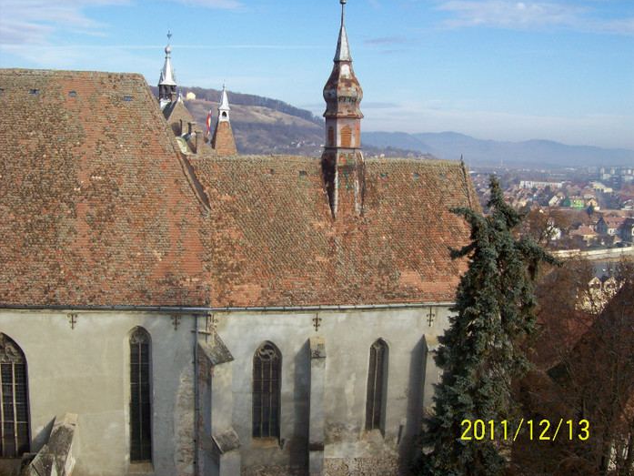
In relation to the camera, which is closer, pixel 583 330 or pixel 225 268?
pixel 225 268

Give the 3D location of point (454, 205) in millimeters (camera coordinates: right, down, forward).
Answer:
(5813, -1385, 25433)

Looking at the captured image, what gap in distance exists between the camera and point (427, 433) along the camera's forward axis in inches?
726

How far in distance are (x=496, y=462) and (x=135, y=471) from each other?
12.3 m

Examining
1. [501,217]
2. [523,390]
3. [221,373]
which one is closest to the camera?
[501,217]

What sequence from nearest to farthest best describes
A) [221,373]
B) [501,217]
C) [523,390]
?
1. [501,217]
2. [221,373]
3. [523,390]

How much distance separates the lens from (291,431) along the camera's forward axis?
73.6 ft

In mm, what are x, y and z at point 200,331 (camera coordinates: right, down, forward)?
(-3975, 3200, 20534)

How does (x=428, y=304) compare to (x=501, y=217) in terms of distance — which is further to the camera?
(x=428, y=304)

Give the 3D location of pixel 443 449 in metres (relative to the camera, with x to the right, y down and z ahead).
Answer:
(3.68, 6.14, 17.50)

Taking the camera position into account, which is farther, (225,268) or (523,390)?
(523,390)

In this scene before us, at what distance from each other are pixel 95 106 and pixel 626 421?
21715 mm

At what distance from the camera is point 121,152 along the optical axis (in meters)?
22.1

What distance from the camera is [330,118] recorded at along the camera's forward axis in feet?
83.0

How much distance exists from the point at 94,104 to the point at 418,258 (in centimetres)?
1372

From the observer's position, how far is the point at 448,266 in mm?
23746

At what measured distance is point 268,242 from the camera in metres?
22.6

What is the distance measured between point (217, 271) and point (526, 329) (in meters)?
10.5

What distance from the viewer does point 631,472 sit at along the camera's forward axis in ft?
60.6

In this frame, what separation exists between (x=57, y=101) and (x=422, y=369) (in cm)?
1704

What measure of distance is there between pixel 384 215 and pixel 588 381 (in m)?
9.88

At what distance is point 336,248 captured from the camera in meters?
23.2

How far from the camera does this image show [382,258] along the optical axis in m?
23.3
